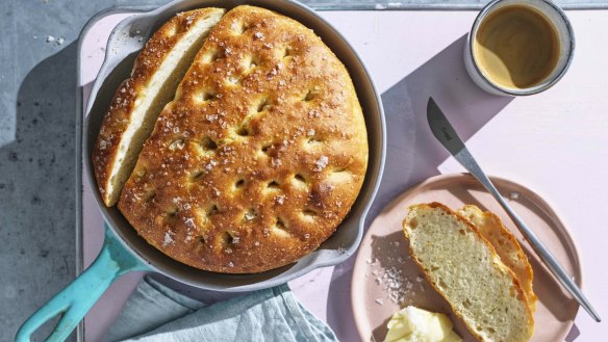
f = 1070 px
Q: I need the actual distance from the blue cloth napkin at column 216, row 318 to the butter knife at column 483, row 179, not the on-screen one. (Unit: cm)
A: around 24.0 centimeters
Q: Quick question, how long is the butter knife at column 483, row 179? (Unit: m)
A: around 0.217 meters
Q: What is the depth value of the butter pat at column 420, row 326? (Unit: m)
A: around 0.829 meters
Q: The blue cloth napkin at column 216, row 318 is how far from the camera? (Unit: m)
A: around 0.852 meters
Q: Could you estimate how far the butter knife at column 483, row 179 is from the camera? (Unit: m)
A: around 0.837 meters
